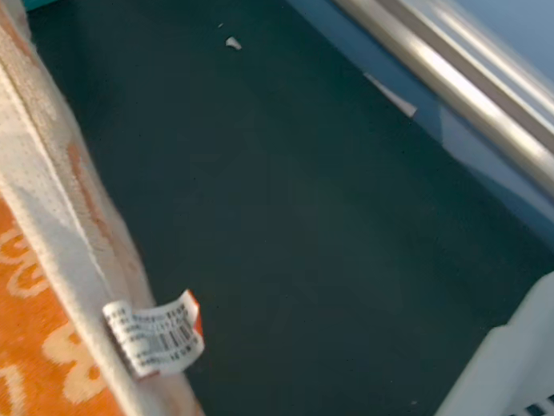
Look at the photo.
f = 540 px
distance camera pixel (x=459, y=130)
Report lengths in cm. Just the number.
40.0
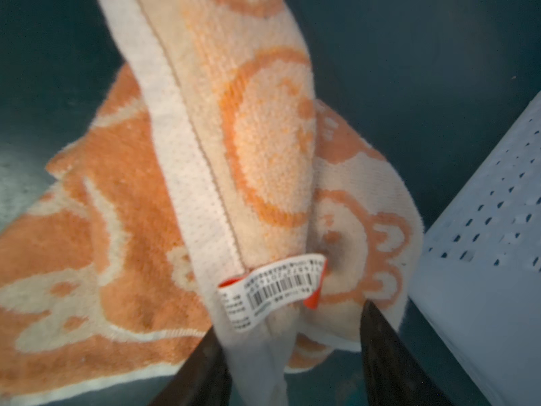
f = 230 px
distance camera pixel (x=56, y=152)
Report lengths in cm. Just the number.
10.7
